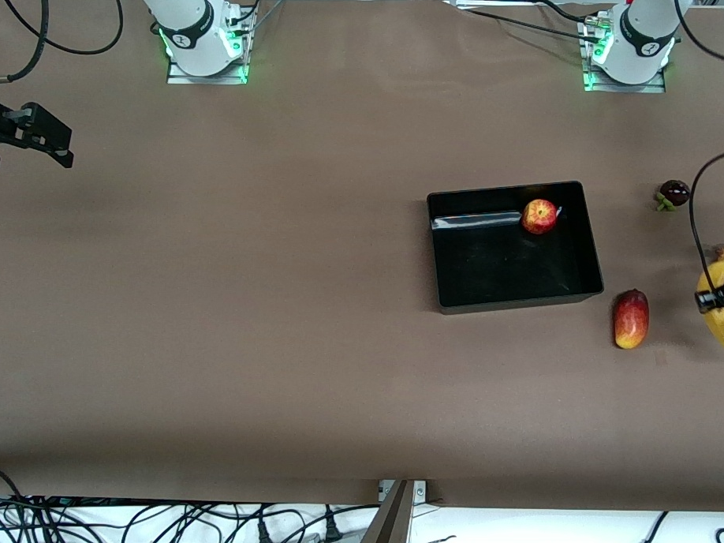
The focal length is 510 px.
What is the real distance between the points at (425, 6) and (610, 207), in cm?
68.5
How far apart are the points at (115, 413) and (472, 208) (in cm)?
83.7
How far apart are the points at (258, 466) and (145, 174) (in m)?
0.698
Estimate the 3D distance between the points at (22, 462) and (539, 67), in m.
1.397
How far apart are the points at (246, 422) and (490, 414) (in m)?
0.478
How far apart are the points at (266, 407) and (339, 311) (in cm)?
23.6
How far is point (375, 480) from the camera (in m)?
0.967
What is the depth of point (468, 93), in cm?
124.4
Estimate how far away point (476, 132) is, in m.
1.213
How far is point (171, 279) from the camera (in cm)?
109.8
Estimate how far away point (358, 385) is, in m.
1.027
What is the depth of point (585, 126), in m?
1.218
